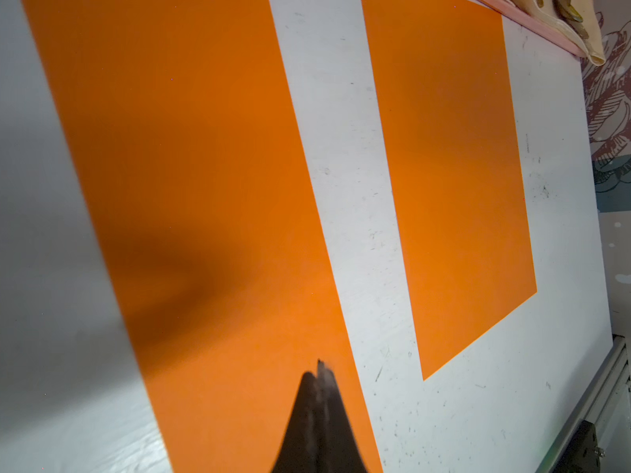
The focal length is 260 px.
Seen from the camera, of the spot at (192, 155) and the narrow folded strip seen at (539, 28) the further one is the narrow folded strip seen at (539, 28).
